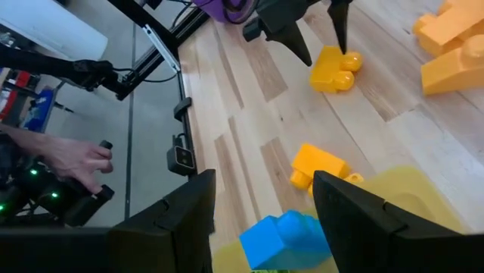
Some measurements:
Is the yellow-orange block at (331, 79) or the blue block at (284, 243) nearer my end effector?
the blue block
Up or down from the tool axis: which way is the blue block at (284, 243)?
down
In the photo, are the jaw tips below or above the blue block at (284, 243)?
above
